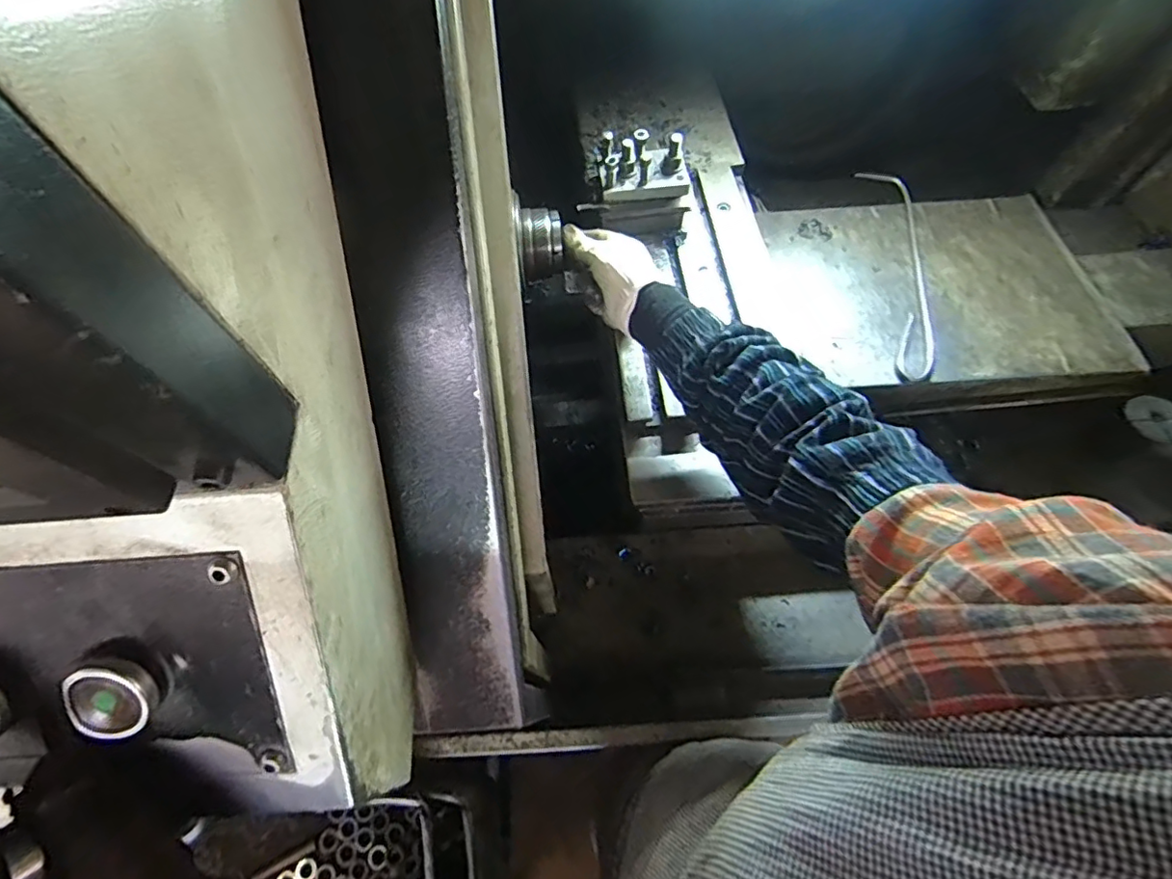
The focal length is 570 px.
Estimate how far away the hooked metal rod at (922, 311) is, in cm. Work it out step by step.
Endpoints: (882, 173), (923, 382)
True size ≈ 27.7 cm
Apparent size = √((923 − 882)² + (382 − 173)²) = 213 px
Distance = focal length × true size ÷ apparent size = 570 × 27.7 ÷ 213 = 74.1 cm
